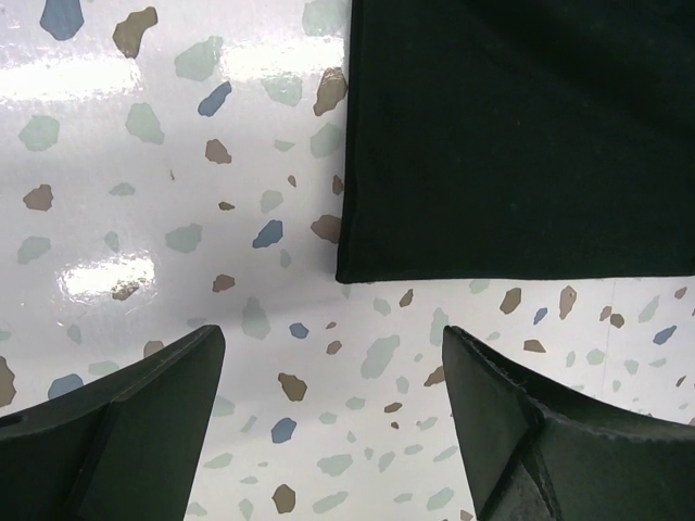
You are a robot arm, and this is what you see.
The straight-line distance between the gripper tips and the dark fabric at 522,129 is thirteen centimetres.
